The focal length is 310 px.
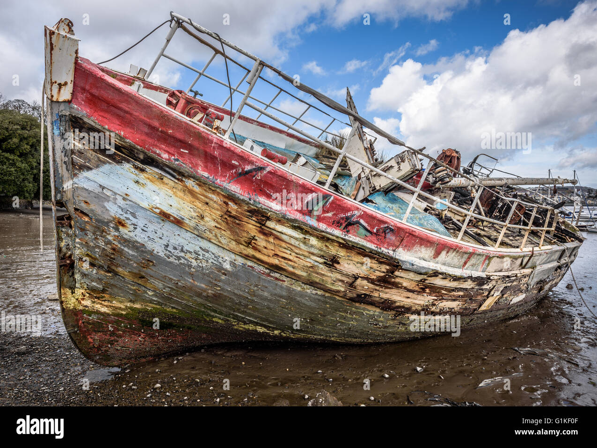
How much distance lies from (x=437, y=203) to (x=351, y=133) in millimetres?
2912

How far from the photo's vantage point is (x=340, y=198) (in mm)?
3068

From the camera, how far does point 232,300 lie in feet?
10.7

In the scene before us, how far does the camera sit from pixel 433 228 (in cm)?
418

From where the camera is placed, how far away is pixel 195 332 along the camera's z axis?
140 inches

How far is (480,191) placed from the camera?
4.35 meters

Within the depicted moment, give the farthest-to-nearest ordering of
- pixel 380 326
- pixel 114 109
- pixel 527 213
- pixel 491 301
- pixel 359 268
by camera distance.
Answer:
pixel 527 213
pixel 491 301
pixel 380 326
pixel 359 268
pixel 114 109

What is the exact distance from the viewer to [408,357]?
4140 mm

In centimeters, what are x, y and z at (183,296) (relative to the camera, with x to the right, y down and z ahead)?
(-118, 74, 320)

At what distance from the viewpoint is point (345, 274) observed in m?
3.27

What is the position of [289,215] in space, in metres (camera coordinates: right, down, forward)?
(-0.09, -0.08, 2.93)

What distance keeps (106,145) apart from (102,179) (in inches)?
11.7

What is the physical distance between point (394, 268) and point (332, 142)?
6.07m

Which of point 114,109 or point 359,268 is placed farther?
point 359,268

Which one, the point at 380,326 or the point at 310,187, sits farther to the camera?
the point at 380,326

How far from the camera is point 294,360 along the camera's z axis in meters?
3.87

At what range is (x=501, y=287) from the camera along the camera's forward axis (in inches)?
186

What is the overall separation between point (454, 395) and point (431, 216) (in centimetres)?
218

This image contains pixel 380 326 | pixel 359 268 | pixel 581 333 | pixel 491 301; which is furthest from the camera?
pixel 581 333

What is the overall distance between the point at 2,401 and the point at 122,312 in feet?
3.88

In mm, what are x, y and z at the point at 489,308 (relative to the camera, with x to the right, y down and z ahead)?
(2979, 1316, 4865)

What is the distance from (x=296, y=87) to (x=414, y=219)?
243 cm

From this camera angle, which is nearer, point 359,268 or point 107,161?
point 107,161
